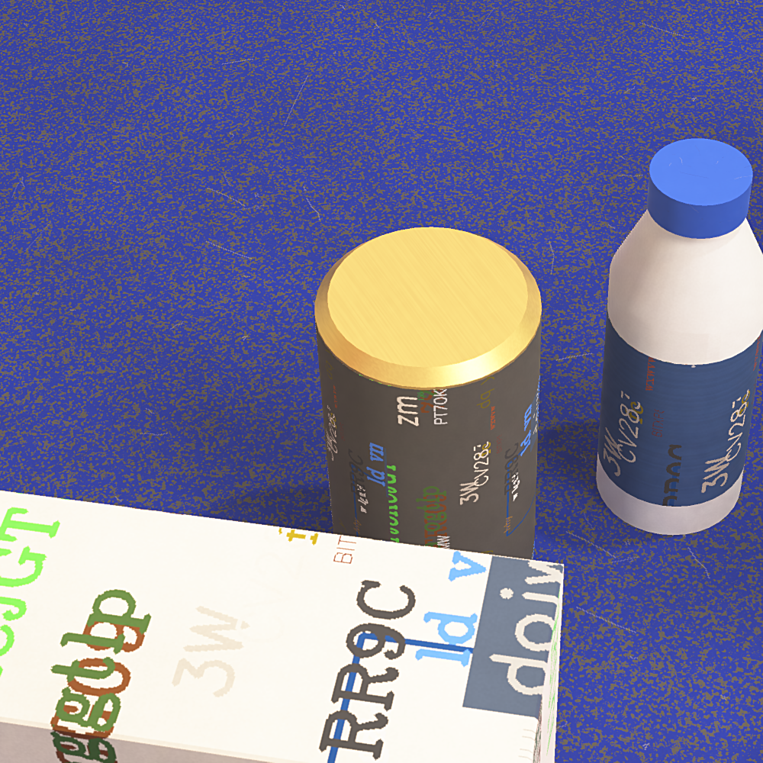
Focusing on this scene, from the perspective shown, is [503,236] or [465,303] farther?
[503,236]

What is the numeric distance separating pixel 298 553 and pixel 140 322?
0.984 ft

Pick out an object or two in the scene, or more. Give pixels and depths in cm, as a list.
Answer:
- can (432,391): 55.5 cm

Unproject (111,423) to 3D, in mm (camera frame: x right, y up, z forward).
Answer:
(-96, -15, 708)

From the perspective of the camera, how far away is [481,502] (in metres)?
0.595

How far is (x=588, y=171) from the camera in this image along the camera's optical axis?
0.792 meters

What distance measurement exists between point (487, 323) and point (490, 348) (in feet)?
0.033

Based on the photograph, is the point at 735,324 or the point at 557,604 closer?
the point at 557,604

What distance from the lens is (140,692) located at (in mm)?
433

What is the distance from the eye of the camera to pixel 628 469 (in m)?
0.649

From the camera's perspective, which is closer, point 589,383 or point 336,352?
point 336,352

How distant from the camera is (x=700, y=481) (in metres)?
0.645

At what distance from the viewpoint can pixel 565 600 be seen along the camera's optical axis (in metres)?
0.647

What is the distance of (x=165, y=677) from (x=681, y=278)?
22.6 centimetres

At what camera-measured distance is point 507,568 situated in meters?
0.453

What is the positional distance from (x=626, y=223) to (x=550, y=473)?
5.20 inches

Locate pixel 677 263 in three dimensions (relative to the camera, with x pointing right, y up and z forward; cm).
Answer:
(8.8, 3.5, 58.6)

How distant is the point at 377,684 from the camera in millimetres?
433
